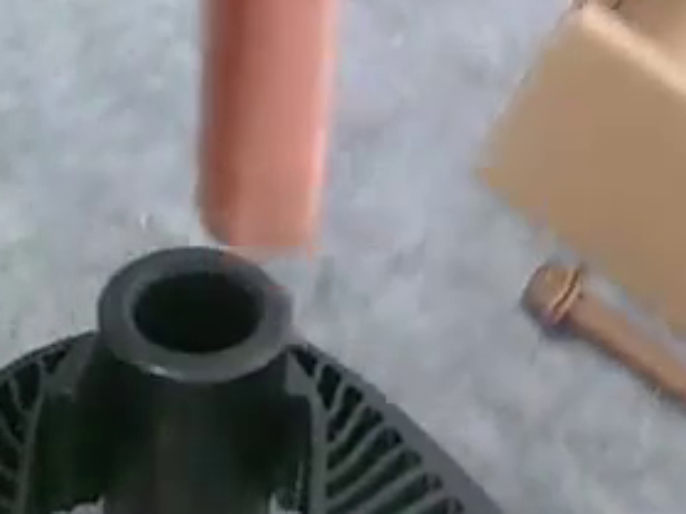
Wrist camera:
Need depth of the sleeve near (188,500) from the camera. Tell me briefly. Somewhere near 123 mm.
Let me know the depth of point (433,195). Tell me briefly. Roughly 322 mm from the viewpoint.
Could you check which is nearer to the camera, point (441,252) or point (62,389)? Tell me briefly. Point (62,389) sits closer.
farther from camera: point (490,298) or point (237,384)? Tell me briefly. Point (490,298) is deeper.
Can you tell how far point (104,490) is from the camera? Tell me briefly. Approximately 128 mm.
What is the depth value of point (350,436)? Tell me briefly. It's roughly 113 mm from the lens.
